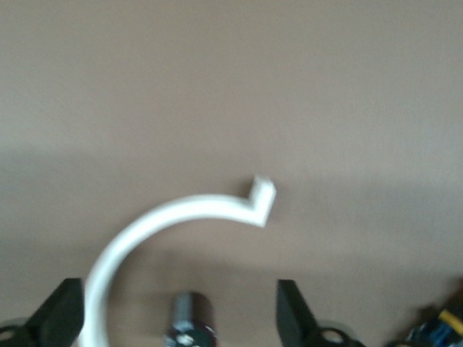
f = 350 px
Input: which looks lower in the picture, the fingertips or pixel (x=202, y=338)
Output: Pixel (x=202, y=338).
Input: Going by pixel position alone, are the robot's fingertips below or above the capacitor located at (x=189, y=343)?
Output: Above.
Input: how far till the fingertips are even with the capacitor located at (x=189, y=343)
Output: Roughly 1.8 cm.
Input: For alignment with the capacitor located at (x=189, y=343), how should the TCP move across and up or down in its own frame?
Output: 0.4 cm to the right, 3.2 cm down.
